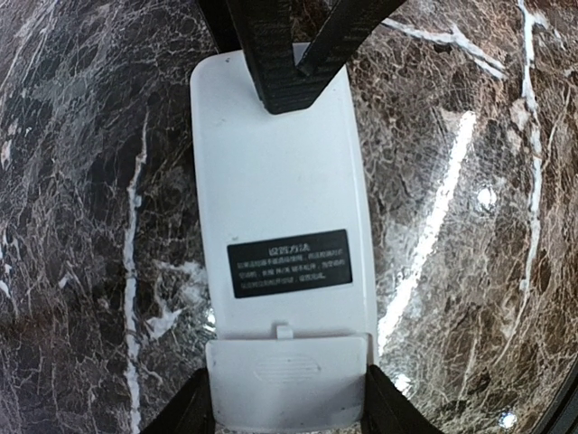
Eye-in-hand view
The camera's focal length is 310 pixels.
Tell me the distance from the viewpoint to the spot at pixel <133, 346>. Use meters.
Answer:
approx. 0.118 meters
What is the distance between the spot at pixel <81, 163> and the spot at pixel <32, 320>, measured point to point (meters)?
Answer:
approx. 0.091 meters
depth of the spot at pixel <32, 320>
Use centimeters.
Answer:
approx. 12.3 centimeters
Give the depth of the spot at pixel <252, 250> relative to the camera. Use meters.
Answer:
approx. 0.094 meters
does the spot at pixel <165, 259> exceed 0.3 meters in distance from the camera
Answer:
no
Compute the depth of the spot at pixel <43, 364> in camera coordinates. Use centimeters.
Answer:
approx. 12.4 centimeters
